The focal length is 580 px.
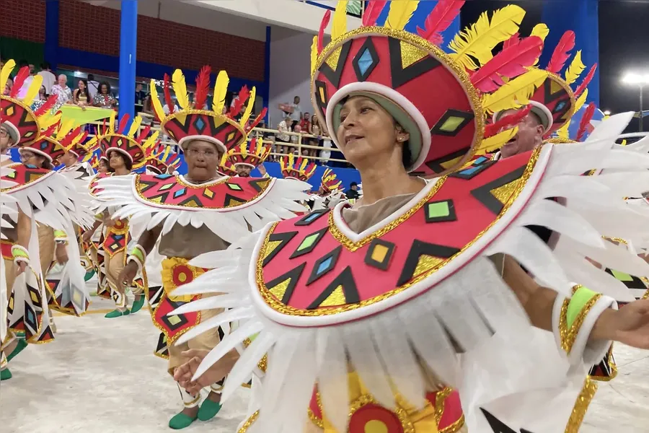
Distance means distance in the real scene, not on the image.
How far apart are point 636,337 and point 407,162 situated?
27.9 inches

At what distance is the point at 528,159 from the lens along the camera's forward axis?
4.10 ft

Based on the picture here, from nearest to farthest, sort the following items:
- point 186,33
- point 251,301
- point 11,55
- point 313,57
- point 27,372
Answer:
1. point 251,301
2. point 313,57
3. point 27,372
4. point 11,55
5. point 186,33

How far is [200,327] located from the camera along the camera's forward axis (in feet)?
4.49

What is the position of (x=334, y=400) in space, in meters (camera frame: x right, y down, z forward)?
(0.02, 0.38, 1.19)

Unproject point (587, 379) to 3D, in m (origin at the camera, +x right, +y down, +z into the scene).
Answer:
(0.54, 0.33, 1.19)

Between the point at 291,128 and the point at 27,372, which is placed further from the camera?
the point at 291,128

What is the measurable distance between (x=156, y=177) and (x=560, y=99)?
227cm

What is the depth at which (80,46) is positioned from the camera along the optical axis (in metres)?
14.7

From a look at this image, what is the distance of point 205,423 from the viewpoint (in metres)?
3.27

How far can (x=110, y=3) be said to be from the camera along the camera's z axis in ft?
47.6

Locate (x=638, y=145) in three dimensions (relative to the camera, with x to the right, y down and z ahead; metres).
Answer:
(0.71, -0.16, 1.32)

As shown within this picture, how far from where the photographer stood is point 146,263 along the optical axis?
355 centimetres

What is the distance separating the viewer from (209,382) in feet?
5.10

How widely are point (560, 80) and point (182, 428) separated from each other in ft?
8.60

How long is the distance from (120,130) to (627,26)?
7359 millimetres

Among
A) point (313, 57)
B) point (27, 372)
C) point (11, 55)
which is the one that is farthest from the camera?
point (11, 55)

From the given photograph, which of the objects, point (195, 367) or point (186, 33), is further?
point (186, 33)

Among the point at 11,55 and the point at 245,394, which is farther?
the point at 11,55

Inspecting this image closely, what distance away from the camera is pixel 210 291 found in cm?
149

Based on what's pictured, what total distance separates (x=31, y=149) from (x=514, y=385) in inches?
163

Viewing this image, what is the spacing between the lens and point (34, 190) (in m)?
3.46

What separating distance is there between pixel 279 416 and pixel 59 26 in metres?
15.6
